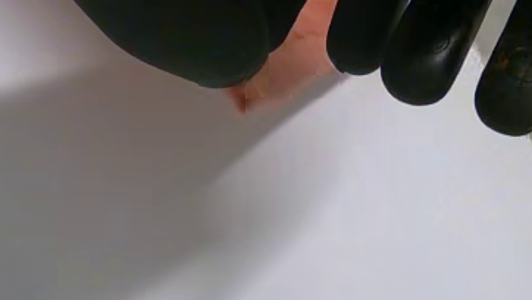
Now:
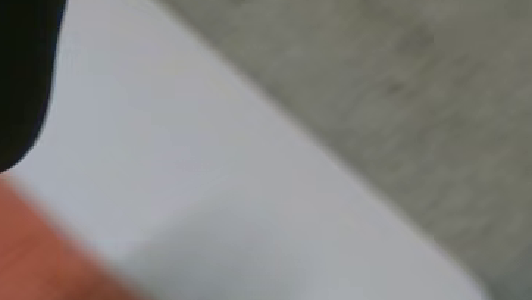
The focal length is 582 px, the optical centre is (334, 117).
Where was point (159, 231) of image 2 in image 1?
[356, 110]
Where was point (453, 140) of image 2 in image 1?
out of view
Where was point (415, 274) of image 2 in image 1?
out of view
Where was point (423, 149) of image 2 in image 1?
out of view
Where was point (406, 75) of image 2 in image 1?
out of view
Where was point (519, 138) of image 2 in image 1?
out of view
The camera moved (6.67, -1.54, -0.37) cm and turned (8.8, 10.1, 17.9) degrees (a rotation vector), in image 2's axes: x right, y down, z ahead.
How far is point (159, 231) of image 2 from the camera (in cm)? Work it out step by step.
In image 1: (356, 110)
Lens distortion: small
Without the rotation = (356, 110) rotated by (-8.8, -10.1, -17.9) degrees = (265, 209)
Disparity in x = 265 − 159 = 106 px
Pixels from centre = 265 − 334 = -69 px
Depth = (focal length × move right − pixels from centre × move ahead) ÷ disparity = (582 × 6.67 − (-69) × (-0.37)) ÷ 106 = (3881.94 − 25.53) ÷ 106 = 3856.41 ÷ 106 = 36.4 cm
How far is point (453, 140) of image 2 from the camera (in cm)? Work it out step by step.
In image 1: out of view, so can't triangulate
Depth ≈ 63.9 cm
